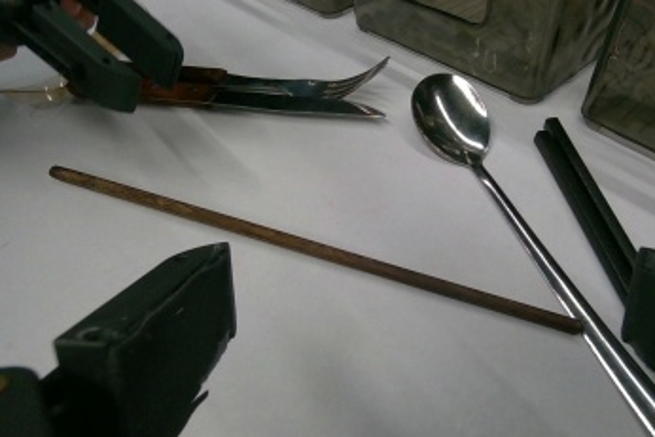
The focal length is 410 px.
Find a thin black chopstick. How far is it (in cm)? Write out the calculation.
Location: (602, 227)
Edge pixels: (577, 215), (605, 200)
Size in the image = sqrt((605 - 577)^2 + (215 - 200)^2) = 32 px
Real size: about 1.3 cm
Depth = focal length * real size / size in the image = 410 * 1.3 / 32 = 16.7 cm
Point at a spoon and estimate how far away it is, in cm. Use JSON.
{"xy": [449, 108], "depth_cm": 19.5}
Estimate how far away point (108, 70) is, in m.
0.158
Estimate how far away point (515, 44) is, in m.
0.200
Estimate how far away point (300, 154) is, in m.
0.206
